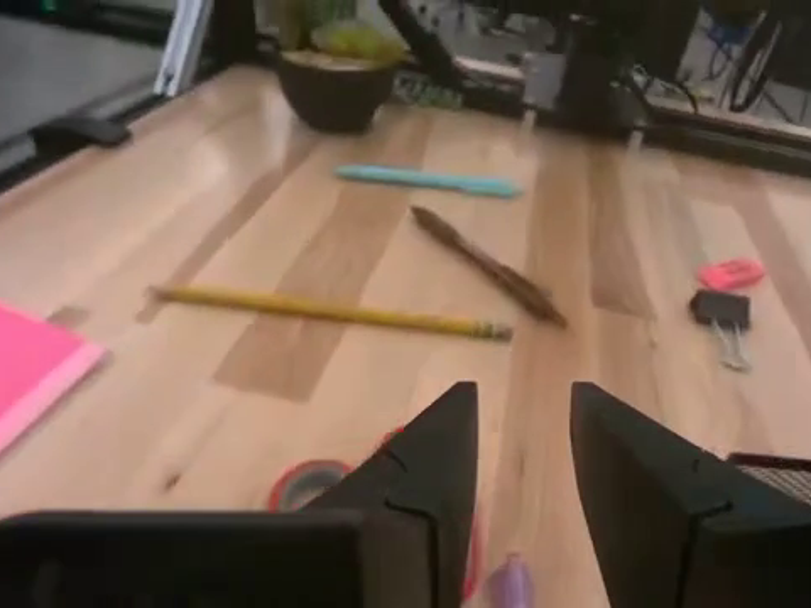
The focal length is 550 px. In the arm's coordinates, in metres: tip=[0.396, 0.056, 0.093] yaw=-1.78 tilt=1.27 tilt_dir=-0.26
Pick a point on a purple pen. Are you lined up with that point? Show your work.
Purple pen: at (511, 580)
Where the gripper would land if it went straight down: below the image
Gap right in the image ≈ 0.022 m
Gap up in the image ≈ 0.017 m
Image right, in the arm's axes = (cos(yaw), sin(yaw)) = (cos(-1.78), sin(-1.78)) = (-0.208, -0.978)
Image up, in the arm's axes = (-sin(yaw), cos(yaw)) = (0.978, -0.208)
Move = gap right × image right + gap up × image up = 0.022 × (-0.208, -0.978) + 0.017 × (0.978, -0.208) = (0.012, -0.025) m
Target = tip + move = (0.396, 0.056) + (0.012, -0.025) = (0.408, 0.031) m
Distance to move = √(0.012² + (-0.025)²) = 0.028 m
Lined up (within 0.02 m)? 0.028 ≥ 0.02, so no
